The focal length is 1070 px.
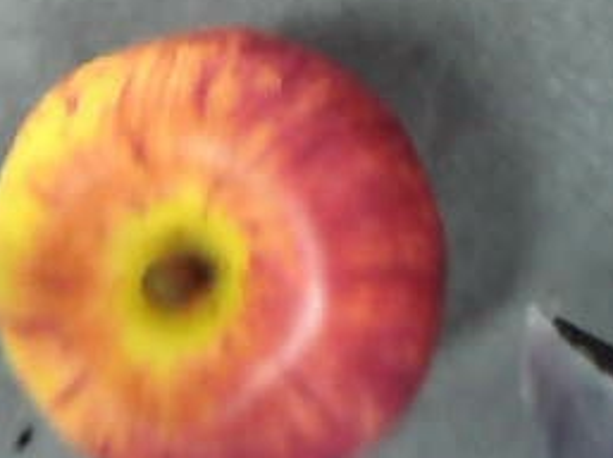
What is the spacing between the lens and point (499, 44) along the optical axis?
206mm

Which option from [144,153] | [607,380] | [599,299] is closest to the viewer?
[607,380]

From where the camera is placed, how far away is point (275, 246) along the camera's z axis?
144 mm

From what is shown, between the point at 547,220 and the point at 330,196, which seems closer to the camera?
the point at 330,196

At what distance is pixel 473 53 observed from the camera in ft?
0.675

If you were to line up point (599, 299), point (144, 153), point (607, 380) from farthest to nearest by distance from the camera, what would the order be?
1. point (599, 299)
2. point (144, 153)
3. point (607, 380)

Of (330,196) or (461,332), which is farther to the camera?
(461,332)

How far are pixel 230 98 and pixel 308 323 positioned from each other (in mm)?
32

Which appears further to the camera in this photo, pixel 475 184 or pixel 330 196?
pixel 475 184

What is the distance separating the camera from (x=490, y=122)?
206 millimetres

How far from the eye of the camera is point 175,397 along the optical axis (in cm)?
14.7

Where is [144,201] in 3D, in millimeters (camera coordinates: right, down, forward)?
(-22, -4, 145)

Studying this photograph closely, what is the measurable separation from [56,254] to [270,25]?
7.9cm

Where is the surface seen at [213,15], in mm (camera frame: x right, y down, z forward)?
(-18, -42, 208)

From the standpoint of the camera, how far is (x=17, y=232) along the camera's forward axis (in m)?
0.150

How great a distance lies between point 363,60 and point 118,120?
2.90 inches

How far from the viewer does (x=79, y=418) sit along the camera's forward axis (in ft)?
0.493

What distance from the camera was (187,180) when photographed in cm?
14.4

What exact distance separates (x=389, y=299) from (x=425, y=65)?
72mm

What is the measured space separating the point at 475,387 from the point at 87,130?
0.302 ft

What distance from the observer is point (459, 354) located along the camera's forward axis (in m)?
0.203

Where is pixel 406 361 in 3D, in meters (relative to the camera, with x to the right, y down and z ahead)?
(0.013, 0.018, 0.151)
